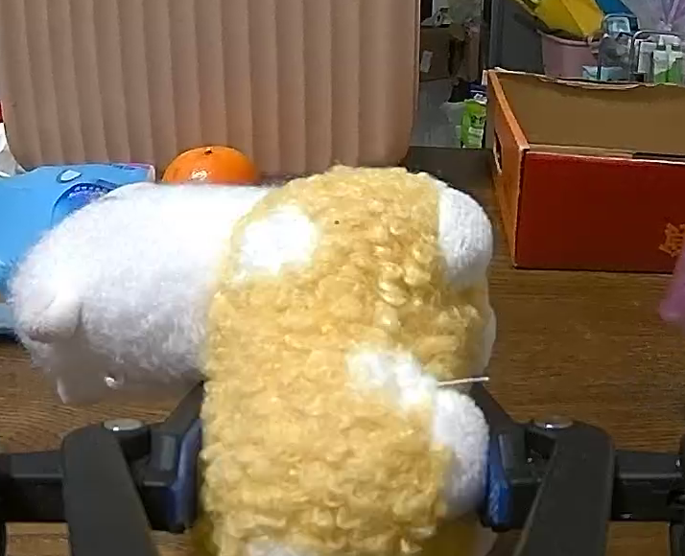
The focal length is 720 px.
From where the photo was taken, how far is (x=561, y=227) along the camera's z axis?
387mm

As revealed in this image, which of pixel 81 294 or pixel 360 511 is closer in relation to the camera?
pixel 360 511

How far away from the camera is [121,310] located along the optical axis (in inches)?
5.68

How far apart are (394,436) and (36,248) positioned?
0.332 ft

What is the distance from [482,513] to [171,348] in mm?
70

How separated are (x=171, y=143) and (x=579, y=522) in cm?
44.4

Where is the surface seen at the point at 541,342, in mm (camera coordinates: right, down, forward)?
(96, 32, 338)

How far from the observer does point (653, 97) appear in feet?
1.833

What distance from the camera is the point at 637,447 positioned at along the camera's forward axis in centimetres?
26.6

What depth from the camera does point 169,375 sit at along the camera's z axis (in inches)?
5.78

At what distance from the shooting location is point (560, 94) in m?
0.569

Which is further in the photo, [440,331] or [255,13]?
[255,13]

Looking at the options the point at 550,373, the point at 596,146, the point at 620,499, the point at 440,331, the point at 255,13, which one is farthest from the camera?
the point at 596,146

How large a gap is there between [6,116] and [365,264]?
1.450 feet

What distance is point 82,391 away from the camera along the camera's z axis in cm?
15.7

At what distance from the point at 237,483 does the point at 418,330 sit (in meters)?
0.043

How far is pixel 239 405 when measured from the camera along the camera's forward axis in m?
0.115

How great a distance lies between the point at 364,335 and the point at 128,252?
0.057 meters

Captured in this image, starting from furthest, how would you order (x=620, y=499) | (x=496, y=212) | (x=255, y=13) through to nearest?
(x=496, y=212) → (x=255, y=13) → (x=620, y=499)

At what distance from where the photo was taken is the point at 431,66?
4.062m

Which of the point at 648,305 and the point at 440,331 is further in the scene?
the point at 648,305

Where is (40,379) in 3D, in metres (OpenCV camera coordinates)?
(-0.138, 0.048, 0.308)

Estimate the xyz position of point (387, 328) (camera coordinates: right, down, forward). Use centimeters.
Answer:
(0.8, 0.9, 12.5)
